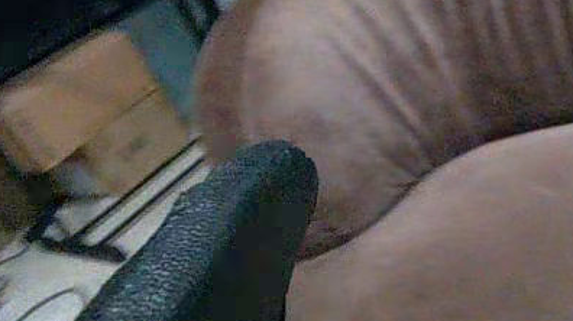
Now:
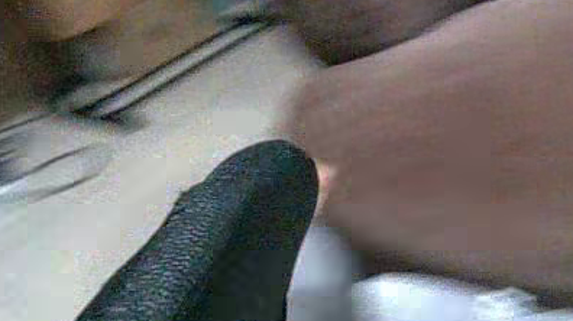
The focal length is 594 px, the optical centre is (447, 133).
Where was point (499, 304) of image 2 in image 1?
out of view
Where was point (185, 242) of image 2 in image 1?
on the gripper
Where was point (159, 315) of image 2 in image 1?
on the gripper
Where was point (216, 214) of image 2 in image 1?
on the gripper
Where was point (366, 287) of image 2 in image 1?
out of view
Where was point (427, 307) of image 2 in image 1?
out of view
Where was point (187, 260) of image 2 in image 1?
on the gripper
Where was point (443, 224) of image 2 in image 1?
out of view
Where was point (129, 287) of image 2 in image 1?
on the gripper
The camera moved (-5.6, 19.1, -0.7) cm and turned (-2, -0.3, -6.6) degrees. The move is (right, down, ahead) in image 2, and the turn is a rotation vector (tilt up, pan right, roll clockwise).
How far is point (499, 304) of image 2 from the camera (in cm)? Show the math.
Match in image 1: out of view, so can't triangulate
Depth ≈ 37.0 cm
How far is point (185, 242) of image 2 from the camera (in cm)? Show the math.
Match in image 1: it moves with the camera, so can't triangulate
Depth ≈ 6.6 cm
